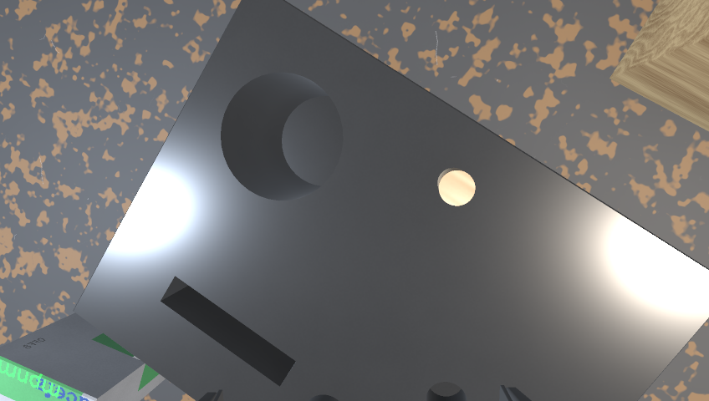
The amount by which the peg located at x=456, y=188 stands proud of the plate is 0.9 in.
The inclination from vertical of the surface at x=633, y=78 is 0°.
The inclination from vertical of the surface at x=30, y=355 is 0°.
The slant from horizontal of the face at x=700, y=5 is 90°.
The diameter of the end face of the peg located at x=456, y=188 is 0.4 in.
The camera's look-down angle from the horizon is 79°.
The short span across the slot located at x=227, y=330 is 0.5 in.
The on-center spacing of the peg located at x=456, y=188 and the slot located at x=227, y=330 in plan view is 4.2 in.
